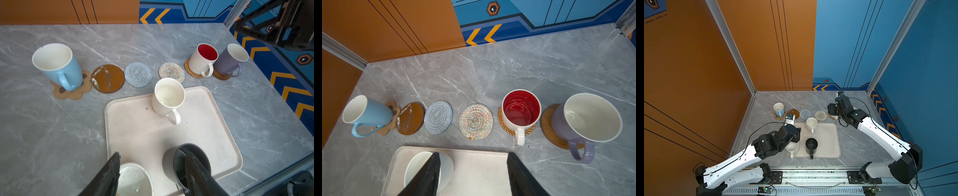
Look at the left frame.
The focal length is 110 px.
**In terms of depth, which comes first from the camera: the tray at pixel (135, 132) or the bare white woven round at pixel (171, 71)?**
The tray.

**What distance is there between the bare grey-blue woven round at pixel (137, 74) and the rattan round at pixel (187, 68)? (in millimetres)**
217 mm.

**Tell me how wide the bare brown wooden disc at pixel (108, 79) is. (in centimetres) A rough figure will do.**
11 cm.

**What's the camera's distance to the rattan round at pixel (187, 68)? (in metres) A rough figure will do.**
0.47 m.

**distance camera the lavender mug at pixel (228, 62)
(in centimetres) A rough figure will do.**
43 cm.

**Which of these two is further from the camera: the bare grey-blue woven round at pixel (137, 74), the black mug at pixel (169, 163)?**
The bare grey-blue woven round.

